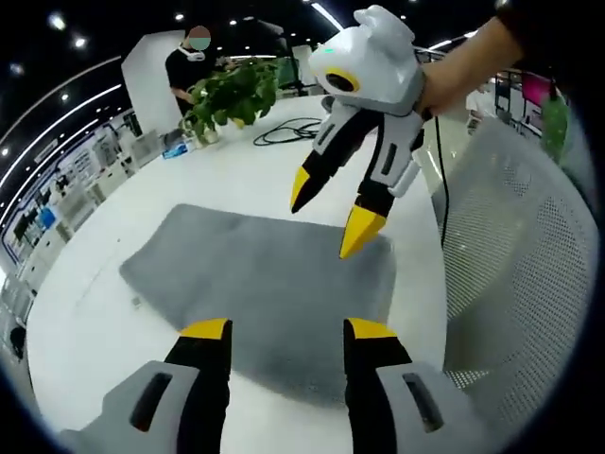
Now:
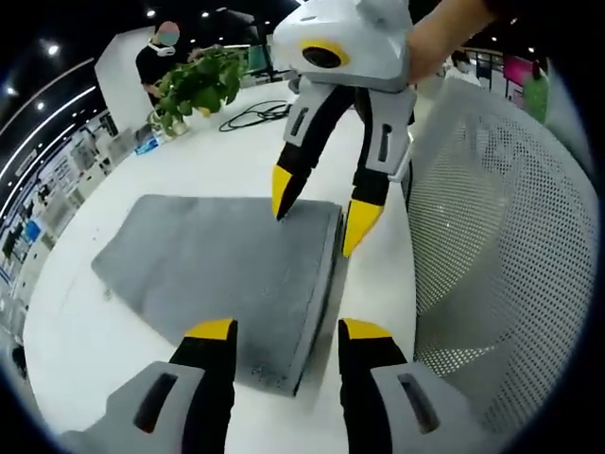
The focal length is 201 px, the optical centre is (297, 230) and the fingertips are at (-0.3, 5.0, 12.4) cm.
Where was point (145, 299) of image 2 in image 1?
[185, 313]
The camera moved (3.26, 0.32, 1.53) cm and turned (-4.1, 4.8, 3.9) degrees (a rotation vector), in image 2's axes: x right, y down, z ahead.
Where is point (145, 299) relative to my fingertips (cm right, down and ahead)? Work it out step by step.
Same point in image 1: (185, 313)
Lens distortion: too large to triangulate
Depth ≈ 16.6 cm
Right of the camera ≈ -16.9 cm
Down from the camera ≈ 7.7 cm
From the fingertips = (right, down, depth) − fingertips = (-16.9, 7.7, 16.6) − (-0.3, 5.0, 12.4) = (-16.6, 2.7, 4.2) cm
Would closing now pinch that exact spot? no
